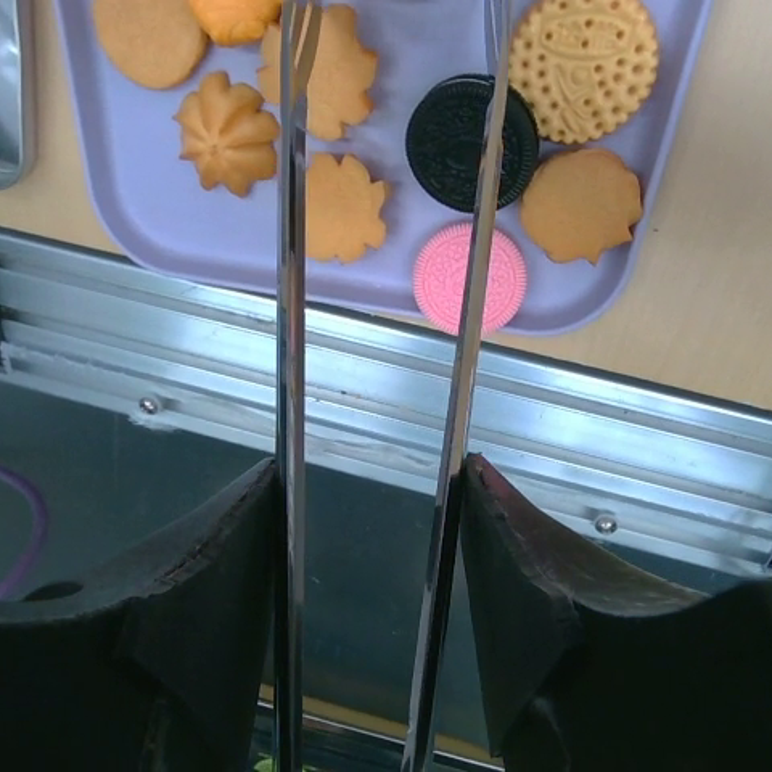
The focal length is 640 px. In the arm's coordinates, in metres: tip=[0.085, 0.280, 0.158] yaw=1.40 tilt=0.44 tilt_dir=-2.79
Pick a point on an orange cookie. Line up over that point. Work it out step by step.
Orange cookie: at (229, 135)
Spot straight below the gripper: (449, 301)
Offset right in the picture ≈ -0.084 m
Offset up in the picture ≈ 0.060 m
Picture right, in the arm's axes = (cos(yaw), sin(yaw)) = (cos(1.40), sin(1.40)) = (0.170, 0.985)
Picture up, in the arm's axes = (-sin(yaw), cos(yaw)) = (-0.985, 0.170)
Move = offset right × picture right + offset up × picture up = -0.084 × (0.170, 0.985) + 0.060 × (-0.985, 0.170) = (-0.073, -0.073) m
New position = tip + move = (0.085, 0.280) + (-0.073, -0.073) = (0.012, 0.207) m
Distance to move = √((-0.073)² + (-0.073)²) = 0.103 m
Lined up to begin with (within 0.02 m)? 0.103 ≥ 0.02, so no
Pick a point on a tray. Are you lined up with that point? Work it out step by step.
Tray: at (187, 232)
Spot straight below the gripper: (449, 301)
Offset right in the picture ≈ -0.117 m
Offset up in the picture ≈ 0.018 m
Picture right, in the arm's axes = (cos(yaw), sin(yaw)) = (cos(1.40), sin(1.40)) = (0.170, 0.985)
Picture up, in the arm's axes = (-sin(yaw), cos(yaw)) = (-0.985, 0.170)
Move = offset right × picture right + offset up × picture up = -0.117 × (0.170, 0.985) + 0.018 × (-0.985, 0.170) = (-0.038, -0.112) m
New position = tip + move = (0.085, 0.280) + (-0.038, -0.112) = (0.047, 0.168) m
Distance to move = √((-0.038)² + (-0.112)²) = 0.118 m
Lined up (within 0.02 m)? 0.118 ≥ 0.02, so no
